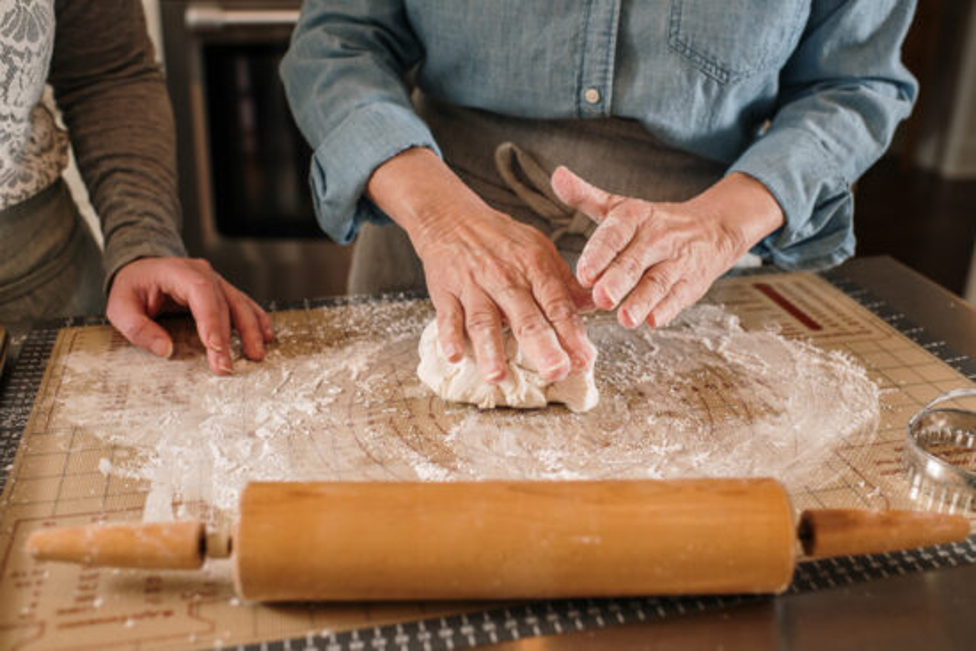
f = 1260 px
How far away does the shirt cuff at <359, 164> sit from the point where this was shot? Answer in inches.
About 32.9 inches.
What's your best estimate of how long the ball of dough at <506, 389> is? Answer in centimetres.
Roughly 11.3 centimetres at its longest.
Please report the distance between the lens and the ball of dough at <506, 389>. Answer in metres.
0.771 metres from the camera.
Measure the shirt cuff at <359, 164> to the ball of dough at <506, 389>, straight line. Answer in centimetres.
Around 18.8 centimetres.
